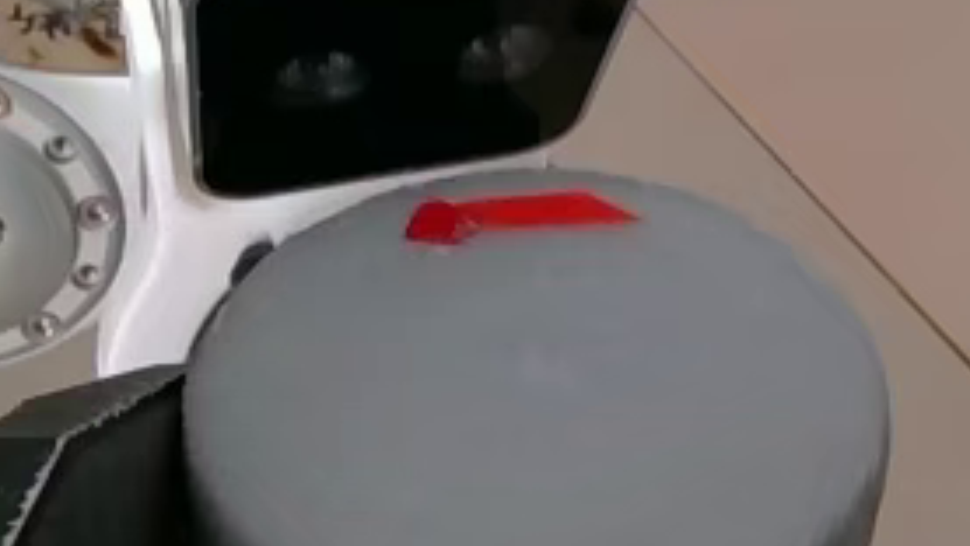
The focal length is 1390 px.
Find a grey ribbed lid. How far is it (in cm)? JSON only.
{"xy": [541, 481], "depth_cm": 7.9}
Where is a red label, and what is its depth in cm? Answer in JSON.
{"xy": [446, 218], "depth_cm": 11.0}
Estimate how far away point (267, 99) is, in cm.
12.2
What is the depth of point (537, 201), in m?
0.112
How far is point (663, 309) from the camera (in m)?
0.095
